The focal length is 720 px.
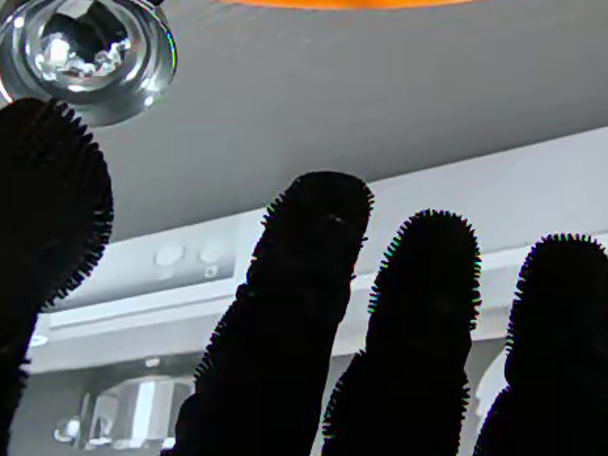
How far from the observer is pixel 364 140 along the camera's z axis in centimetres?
36.7

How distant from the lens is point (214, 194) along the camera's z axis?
0.441m

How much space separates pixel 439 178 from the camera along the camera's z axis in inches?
15.92

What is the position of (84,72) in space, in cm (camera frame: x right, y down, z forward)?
(-4.0, -2.9, 13.1)

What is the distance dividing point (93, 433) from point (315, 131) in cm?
27.0

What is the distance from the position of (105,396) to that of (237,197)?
166 mm

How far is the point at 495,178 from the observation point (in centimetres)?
38.4

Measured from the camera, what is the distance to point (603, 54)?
280 mm

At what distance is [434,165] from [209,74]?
0.556 ft

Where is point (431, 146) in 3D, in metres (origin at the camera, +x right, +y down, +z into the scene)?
(0.068, -0.044, 0.375)

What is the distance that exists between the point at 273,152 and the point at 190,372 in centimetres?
16.2

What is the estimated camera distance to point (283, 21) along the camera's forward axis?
24.5 cm

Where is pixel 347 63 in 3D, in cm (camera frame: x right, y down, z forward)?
(1.8, -6.5, 27.9)

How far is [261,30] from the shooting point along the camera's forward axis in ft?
0.824

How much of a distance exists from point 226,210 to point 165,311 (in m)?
0.081

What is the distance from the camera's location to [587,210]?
35.2 centimetres

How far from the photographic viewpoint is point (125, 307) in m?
0.513
